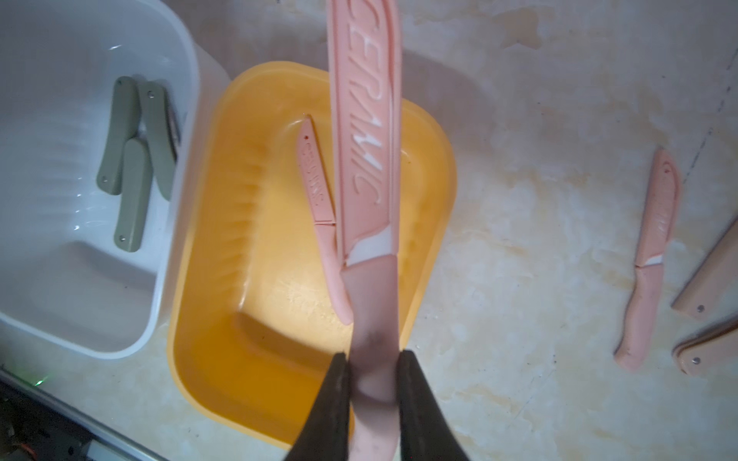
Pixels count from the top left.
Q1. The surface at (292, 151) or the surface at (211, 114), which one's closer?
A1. the surface at (211, 114)

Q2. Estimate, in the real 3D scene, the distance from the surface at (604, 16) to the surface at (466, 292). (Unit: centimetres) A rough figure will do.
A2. 23 cm

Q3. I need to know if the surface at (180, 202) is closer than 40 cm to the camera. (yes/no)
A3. yes

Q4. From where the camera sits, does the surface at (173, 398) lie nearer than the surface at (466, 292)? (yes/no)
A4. no

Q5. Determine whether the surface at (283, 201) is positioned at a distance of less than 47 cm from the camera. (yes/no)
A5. yes

